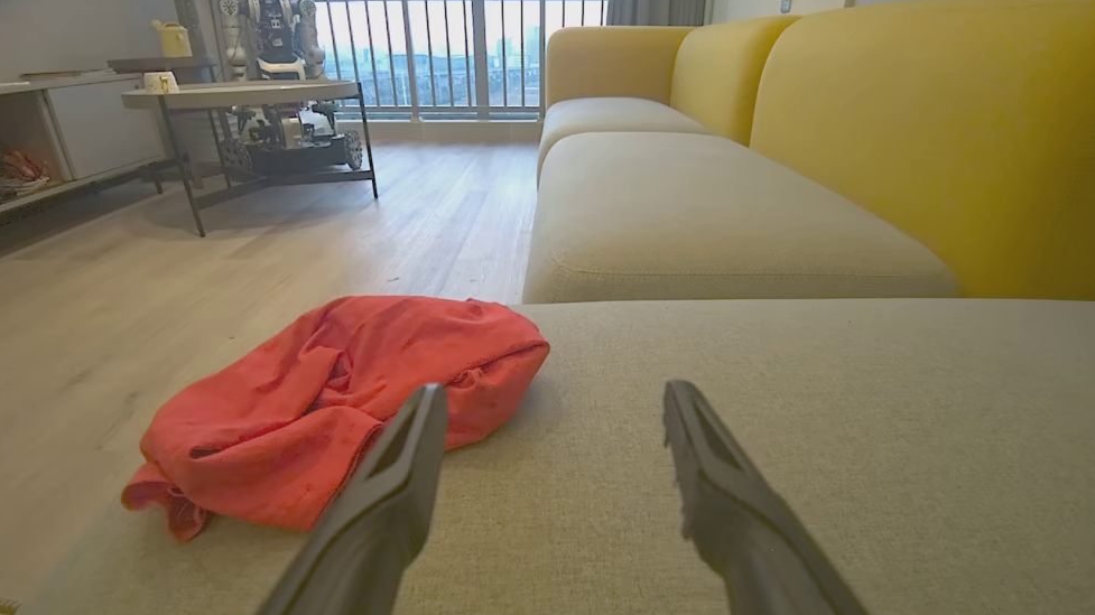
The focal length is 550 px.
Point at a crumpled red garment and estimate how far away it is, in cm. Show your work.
Pixel: (340, 407)
Opposite edges: (136, 509), (516, 313)
Apparent size = √((516 − 136)² + (509 − 313)²) = 428 px
Physical size ≈ 21.9 cm
Distance from the camera = focal length × physical size / apparent size = 550 × 21.9 / 428 = 28.1 cm
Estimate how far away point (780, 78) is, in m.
1.39
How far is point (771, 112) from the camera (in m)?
1.44
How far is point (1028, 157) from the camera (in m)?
0.64
